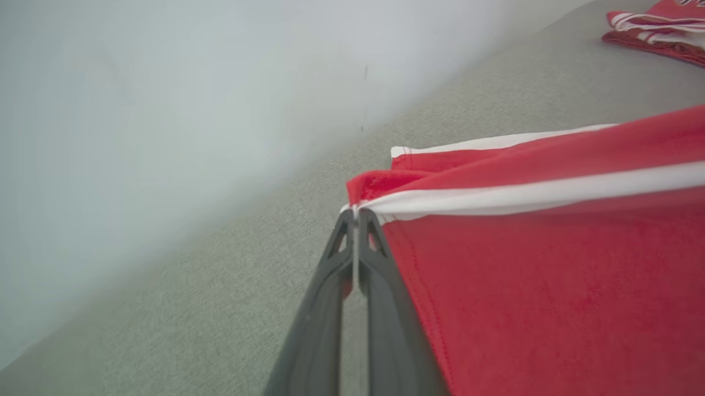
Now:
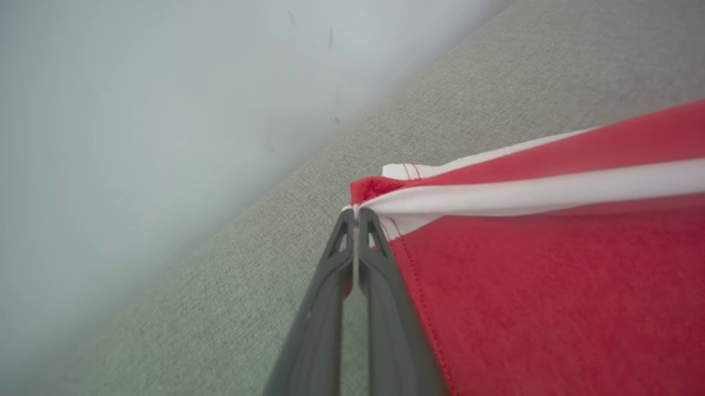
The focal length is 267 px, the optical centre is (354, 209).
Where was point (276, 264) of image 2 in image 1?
[323, 204]
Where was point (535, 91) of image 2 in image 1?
[493, 112]
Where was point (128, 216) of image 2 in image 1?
[209, 184]
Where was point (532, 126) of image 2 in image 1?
[486, 132]
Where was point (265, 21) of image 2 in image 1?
[318, 57]
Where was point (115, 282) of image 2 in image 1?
[189, 234]
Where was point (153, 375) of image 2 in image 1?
[248, 258]
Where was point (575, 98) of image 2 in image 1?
[517, 117]
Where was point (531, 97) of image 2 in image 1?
[490, 115]
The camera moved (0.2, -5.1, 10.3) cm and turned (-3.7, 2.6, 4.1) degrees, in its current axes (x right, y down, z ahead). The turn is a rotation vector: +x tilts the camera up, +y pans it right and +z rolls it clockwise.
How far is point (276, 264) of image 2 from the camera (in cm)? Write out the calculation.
Match in image 1: (323, 204)
Lens distortion: small
Corrected for the turn = (323, 204) rotated by (3.7, -2.6, -4.1) degrees = (310, 189)
Disparity in y = 189 - 264 = -75 px
Pixels from centre = 189 - 209 = -20 px
Depth = (focal length * move down - pixels from centre * move ahead) / disparity = (267 * (-5.1) - (-20) * 10.3) / (-75) = (-1361.7 - (-206)) / (-75) = -1155.7 / (-75) = 15.4 cm
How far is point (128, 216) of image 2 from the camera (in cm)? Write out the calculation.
Match in image 1: (209, 184)
Lens distortion: too large to triangulate
Depth ≈ 26.4 cm
